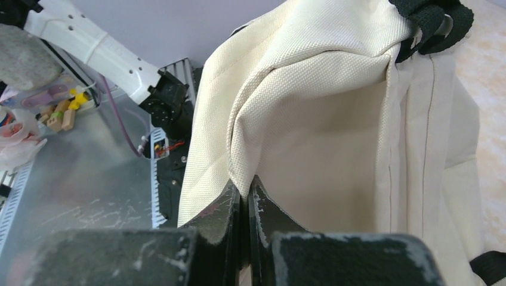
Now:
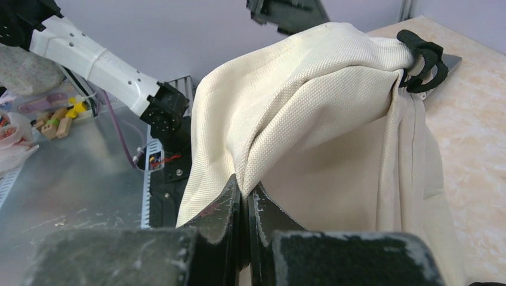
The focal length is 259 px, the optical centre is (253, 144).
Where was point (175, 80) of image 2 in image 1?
[173, 64]
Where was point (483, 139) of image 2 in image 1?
[490, 109]
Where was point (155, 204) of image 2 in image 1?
[163, 192]
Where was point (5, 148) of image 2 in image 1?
[15, 144]
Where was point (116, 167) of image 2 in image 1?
[123, 157]
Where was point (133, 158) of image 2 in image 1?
[139, 147]
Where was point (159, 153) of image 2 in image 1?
[163, 140]
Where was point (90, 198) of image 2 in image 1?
[101, 188]
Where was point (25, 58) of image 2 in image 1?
[21, 53]
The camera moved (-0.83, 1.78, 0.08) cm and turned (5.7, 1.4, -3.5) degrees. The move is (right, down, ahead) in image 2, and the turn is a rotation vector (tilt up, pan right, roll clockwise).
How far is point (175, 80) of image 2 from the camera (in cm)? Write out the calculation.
Same point in image 1: (173, 64)
Lens distortion: small
With the camera's turn undone = (173, 64) rotated by (-5.7, -1.4, 3.5) degrees = (172, 86)
Shift in y = 86 − 80 = 6 px, too small to triangulate
Depth by eye ≈ 81.5 cm
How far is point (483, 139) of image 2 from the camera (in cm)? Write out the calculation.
Same point in image 1: (490, 109)
Lens distortion: small
With the camera's turn undone = (490, 109) rotated by (-5.7, -1.4, 3.5) degrees = (478, 149)
Shift in y = 149 − 139 = 10 px
Pixels from centre = 149 − 144 = 5 px
Depth = (focal length × move down − pixels from centre × move ahead) ÷ shift = (259 × 1.78 − 5 × 0.08) ÷ 10 = (461.02 − 0.4) ÷ 10 = 460.62 ÷ 10 = 46.1 cm
